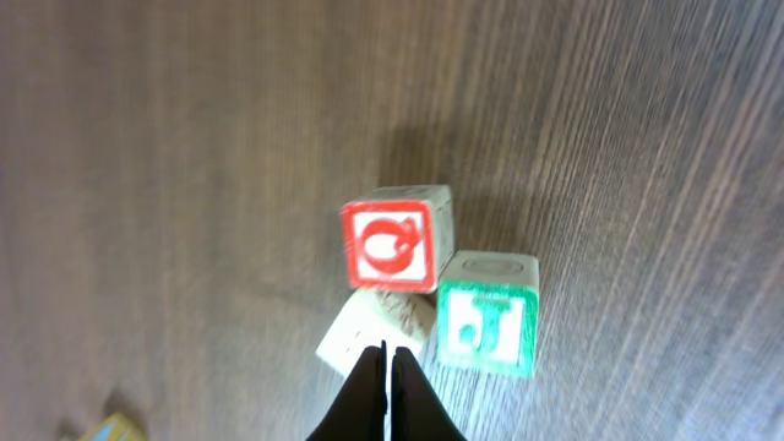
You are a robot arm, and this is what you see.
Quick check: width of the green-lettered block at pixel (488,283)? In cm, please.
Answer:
3.0cm
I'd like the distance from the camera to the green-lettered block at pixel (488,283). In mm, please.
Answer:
124mm
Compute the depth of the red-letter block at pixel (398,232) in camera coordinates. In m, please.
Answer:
0.125m
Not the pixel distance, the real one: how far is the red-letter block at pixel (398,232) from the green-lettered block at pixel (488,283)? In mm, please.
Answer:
32mm
